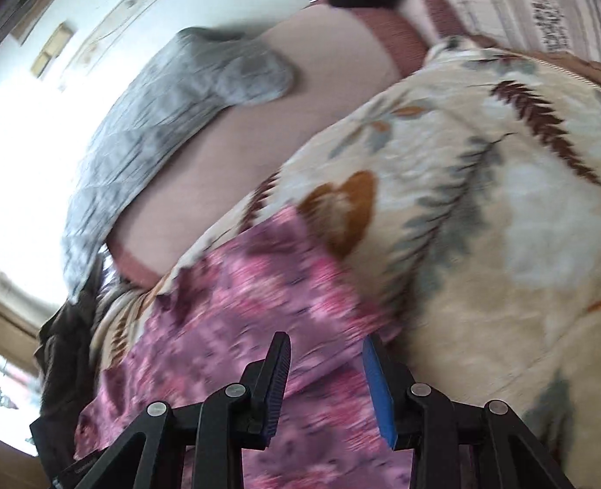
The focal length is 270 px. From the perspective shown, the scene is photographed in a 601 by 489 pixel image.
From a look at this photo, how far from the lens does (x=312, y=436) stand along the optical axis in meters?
0.145

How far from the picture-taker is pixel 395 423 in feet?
0.196

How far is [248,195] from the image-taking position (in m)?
0.444

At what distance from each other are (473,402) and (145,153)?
0.475m

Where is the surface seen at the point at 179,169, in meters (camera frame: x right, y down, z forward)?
(-0.208, -0.132, 0.419)

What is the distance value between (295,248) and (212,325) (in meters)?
0.114

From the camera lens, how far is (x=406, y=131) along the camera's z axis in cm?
27.5

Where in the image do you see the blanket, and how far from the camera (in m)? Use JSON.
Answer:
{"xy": [512, 232], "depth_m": 0.149}

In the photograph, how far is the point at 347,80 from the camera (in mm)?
384

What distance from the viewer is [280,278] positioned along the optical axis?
0.235 m

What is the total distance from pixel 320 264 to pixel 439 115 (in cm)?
22.4

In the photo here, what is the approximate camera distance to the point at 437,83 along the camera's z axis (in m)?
0.300

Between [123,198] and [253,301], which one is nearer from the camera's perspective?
[253,301]

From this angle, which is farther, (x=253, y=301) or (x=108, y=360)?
(x=108, y=360)

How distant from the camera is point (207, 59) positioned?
1.034ft

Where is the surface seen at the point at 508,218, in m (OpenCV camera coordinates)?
(0.153, -0.023, 0.155)

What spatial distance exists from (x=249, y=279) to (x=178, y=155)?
28.8cm
